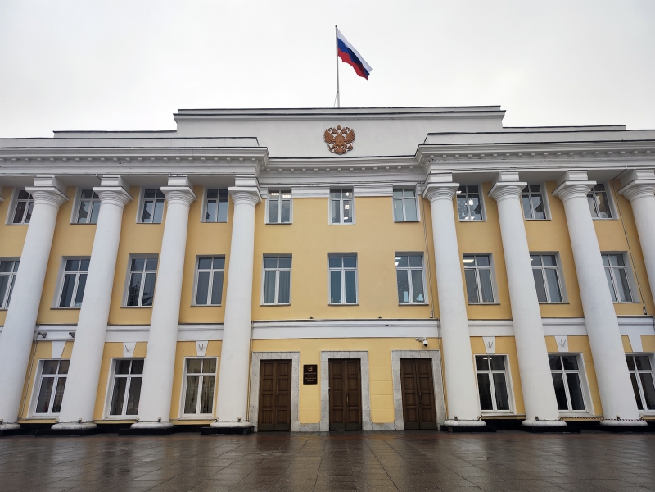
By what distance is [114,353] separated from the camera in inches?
620

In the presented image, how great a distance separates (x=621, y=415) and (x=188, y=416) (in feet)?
51.3

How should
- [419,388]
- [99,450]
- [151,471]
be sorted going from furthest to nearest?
1. [419,388]
2. [99,450]
3. [151,471]

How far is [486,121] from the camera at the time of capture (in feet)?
64.6

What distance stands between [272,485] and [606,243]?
16.9 metres

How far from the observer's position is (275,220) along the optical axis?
58.5 ft

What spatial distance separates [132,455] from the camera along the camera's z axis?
974cm

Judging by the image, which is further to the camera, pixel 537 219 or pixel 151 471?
pixel 537 219

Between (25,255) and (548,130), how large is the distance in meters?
23.1

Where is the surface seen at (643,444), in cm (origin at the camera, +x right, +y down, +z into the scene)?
(872, 549, 1108)

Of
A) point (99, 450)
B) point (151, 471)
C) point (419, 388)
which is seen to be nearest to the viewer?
point (151, 471)

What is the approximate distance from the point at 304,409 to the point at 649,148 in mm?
17679

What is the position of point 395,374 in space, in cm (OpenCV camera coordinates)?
(259, 492, 1539)

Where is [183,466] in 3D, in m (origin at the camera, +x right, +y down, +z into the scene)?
(-2.91, 4.47, 8.12)

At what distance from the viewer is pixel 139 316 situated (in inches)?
639

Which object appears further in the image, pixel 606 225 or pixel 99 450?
pixel 606 225

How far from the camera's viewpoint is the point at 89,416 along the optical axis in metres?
14.6

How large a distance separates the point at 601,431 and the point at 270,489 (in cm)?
1348

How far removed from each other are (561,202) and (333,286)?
10528 mm

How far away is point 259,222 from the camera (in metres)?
17.5

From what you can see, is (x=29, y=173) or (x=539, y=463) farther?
(x=29, y=173)

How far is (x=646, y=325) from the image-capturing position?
15742 mm

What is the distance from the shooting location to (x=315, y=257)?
1705cm
